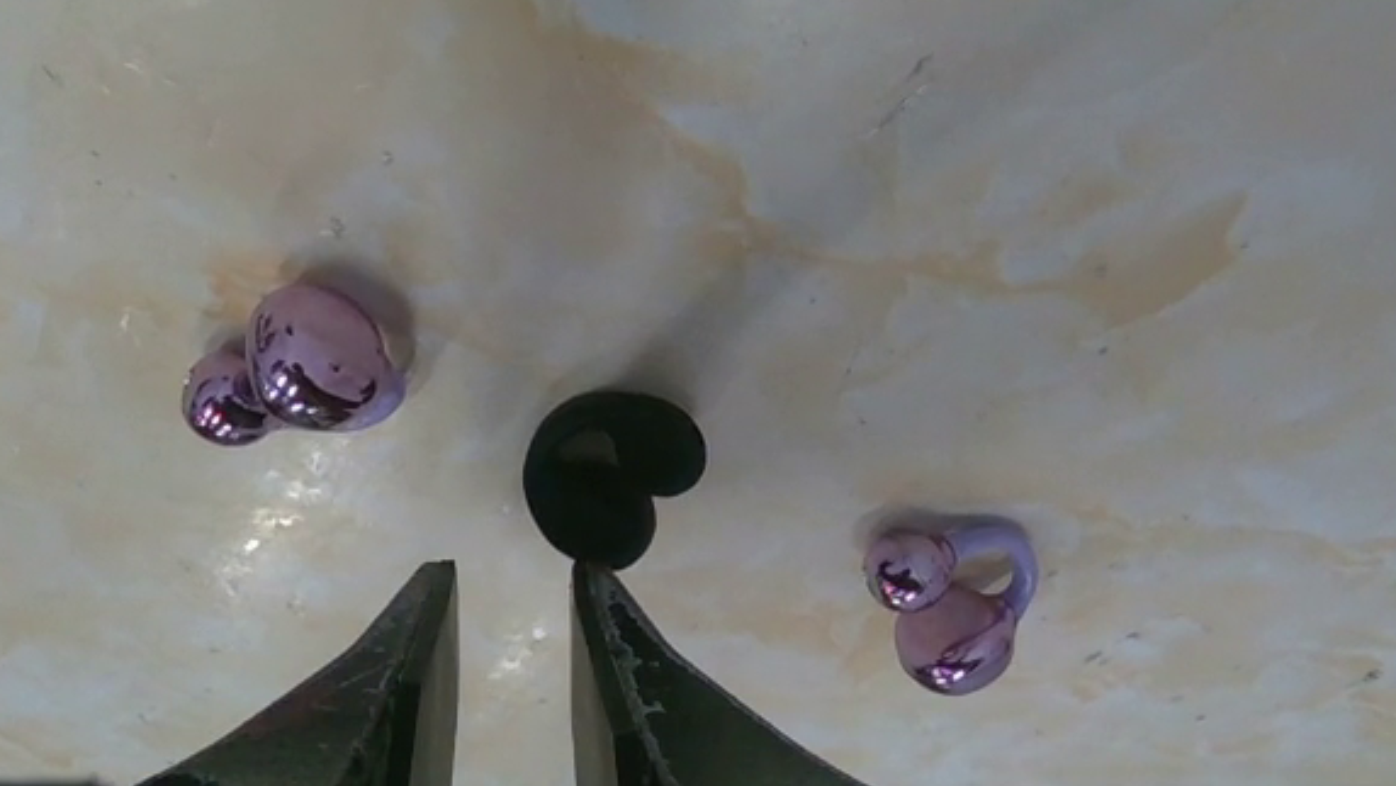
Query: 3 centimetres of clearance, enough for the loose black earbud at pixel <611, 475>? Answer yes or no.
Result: yes
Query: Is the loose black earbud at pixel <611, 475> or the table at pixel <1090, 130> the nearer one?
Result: the table
